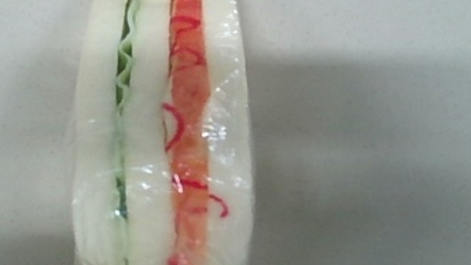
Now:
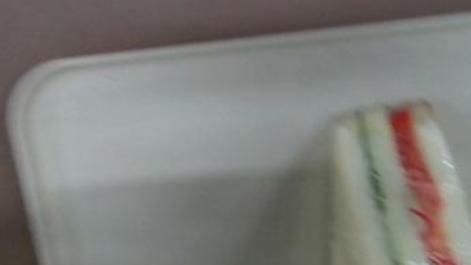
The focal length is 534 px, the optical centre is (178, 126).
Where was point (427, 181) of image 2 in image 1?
[198, 69]
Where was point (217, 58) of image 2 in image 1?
out of view
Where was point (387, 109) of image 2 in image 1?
out of view
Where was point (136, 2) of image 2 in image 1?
out of view
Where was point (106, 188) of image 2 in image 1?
out of view
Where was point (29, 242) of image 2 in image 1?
out of view
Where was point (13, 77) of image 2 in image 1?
out of view
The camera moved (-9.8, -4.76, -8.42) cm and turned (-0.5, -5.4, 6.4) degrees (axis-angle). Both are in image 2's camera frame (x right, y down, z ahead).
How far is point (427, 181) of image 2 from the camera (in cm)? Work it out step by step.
Same point in image 1: (198, 69)
Lens distortion: small
Without the rotation = (198, 69) rotated by (0.5, 5.4, -6.4) degrees = (242, 59)
Disparity in x = 242 - 427 = -185 px
Pixels from centre = 242 - 178 = 64 px
Depth = (focal length × move right - pixels from centre × move ahead) / disparity = (534 × (-9.8) - 64 × (-8.42)) / (-185) = (-5233.2 - (-538.88)) / (-185) = -4694.32 / (-185) = 25.4 cm
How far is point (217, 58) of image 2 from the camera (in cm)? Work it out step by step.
Same point in image 1: out of view, so can't triangulate
Estimated depth ≈ 27.2 cm
